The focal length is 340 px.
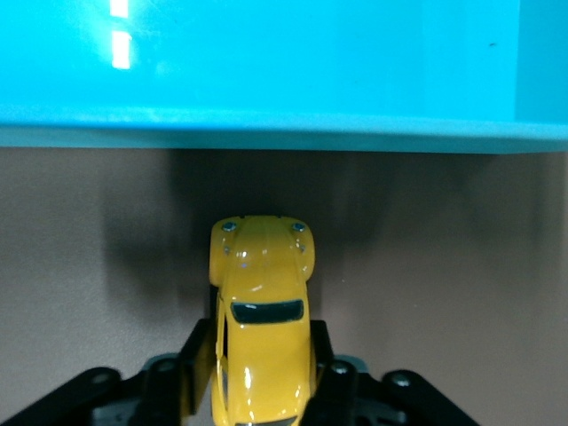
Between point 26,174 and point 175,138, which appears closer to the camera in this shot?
point 175,138

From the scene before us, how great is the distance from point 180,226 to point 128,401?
0.258ft

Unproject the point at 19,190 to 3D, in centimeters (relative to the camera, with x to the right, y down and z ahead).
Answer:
(-11.6, -1.0, 14.8)

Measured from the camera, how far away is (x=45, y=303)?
153mm

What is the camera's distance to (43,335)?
0.503 ft

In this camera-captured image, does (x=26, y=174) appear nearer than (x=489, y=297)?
Yes

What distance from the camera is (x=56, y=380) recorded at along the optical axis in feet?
0.510

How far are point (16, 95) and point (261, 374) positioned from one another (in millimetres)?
156

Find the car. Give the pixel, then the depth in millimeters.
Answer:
(261, 302), 140 millimeters

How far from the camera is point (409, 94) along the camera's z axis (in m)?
0.185

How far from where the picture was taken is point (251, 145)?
15.1 cm

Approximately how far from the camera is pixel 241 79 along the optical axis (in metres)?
0.165

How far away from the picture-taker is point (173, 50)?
0.158 m

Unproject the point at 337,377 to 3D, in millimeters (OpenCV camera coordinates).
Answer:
(17, 52, 110)

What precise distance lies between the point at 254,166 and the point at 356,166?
0.054m

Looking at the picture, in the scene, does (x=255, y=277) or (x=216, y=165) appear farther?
(x=216, y=165)

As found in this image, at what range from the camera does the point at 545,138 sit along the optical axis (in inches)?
4.73

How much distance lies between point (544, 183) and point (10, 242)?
287 millimetres
